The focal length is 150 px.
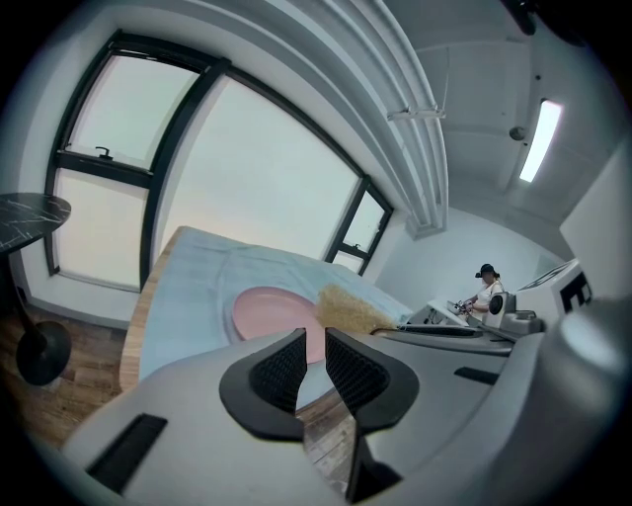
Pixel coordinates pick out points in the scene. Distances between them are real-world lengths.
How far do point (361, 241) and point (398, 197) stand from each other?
0.752 metres

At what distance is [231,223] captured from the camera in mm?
1030

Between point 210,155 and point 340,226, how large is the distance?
134.8cm

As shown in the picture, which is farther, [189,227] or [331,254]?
[331,254]

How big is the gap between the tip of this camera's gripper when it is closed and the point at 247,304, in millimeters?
289

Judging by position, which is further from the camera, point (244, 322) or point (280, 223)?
point (280, 223)

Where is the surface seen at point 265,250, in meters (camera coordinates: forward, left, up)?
(0.819, 0.287, 0.020)

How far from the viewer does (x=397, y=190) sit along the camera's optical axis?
154.4 cm

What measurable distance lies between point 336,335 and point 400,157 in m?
1.752

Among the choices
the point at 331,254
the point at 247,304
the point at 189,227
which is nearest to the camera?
the point at 247,304

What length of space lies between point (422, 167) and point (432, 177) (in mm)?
270

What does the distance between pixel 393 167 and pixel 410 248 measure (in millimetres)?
1764

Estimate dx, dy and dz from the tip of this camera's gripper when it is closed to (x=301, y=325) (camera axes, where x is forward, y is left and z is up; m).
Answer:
(0.256, 0.045, -0.134)

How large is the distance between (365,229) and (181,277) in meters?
1.981

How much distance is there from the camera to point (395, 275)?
2.648 meters

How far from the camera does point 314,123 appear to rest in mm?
984

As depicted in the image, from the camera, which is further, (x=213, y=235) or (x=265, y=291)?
(x=213, y=235)

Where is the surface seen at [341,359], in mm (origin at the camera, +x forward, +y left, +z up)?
(79, -15, -64)

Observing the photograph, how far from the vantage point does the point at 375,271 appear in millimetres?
2120

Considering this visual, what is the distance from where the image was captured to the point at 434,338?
75 millimetres

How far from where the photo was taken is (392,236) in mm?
2054

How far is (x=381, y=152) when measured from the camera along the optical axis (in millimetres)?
1153

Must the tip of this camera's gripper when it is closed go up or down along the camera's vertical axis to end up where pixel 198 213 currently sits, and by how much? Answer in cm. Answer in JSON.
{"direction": "up", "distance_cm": 33.4}

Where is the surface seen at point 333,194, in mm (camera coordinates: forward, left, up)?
(1468, -181, 618)

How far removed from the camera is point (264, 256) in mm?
733

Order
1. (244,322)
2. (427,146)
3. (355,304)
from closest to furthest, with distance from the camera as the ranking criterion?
(355,304)
(244,322)
(427,146)

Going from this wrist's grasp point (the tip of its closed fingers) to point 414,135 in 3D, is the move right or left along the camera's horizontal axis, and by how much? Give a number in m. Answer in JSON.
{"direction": "right", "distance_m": 0.771}
